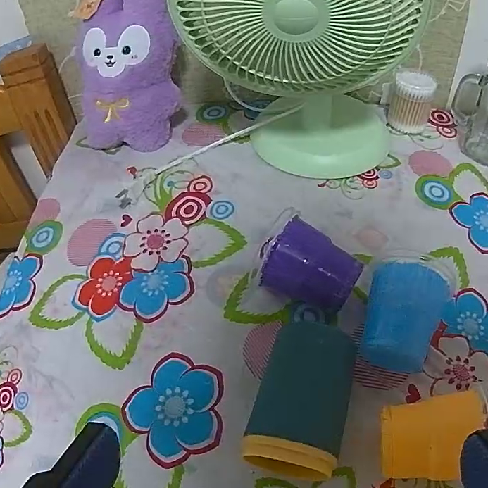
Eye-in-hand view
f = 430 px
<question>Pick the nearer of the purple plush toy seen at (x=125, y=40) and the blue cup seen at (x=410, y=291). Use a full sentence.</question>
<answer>Weighing the purple plush toy seen at (x=125, y=40) against the blue cup seen at (x=410, y=291) for camera distance, the nearer is the blue cup.</answer>
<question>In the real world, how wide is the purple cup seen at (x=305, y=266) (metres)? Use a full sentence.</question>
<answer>The estimated width of the purple cup seen at (x=305, y=266) is 0.079 metres.</answer>
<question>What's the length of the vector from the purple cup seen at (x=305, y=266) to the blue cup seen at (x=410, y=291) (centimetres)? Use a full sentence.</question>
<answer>The purple cup seen at (x=305, y=266) and the blue cup seen at (x=410, y=291) sit about 8.7 centimetres from each other.</answer>
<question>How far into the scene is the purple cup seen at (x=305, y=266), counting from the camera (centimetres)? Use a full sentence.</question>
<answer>The estimated depth of the purple cup seen at (x=305, y=266) from the camera is 34.8 centimetres.</answer>
